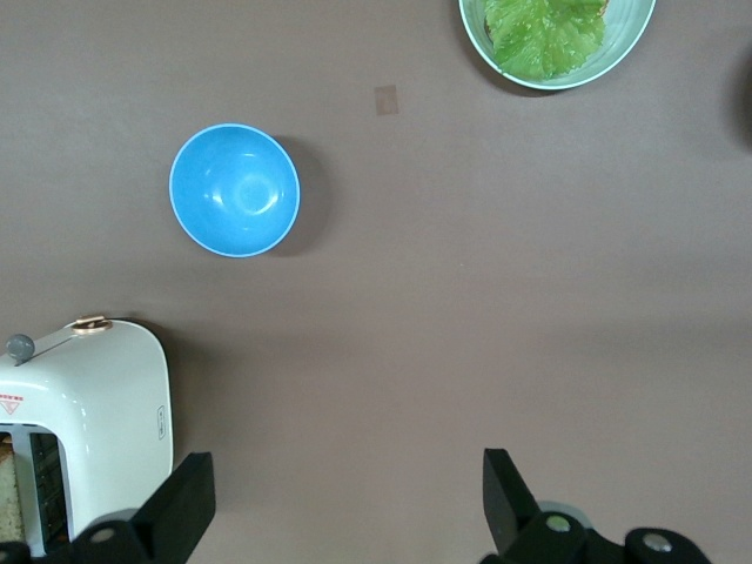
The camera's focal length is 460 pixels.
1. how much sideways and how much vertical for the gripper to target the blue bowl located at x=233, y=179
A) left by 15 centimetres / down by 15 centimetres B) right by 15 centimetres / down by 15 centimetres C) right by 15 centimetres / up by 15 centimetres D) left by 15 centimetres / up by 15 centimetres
D
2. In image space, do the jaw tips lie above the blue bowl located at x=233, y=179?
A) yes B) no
B
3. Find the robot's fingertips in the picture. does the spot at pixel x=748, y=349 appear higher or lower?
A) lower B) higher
B
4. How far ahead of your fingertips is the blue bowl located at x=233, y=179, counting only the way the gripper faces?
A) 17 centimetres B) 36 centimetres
B
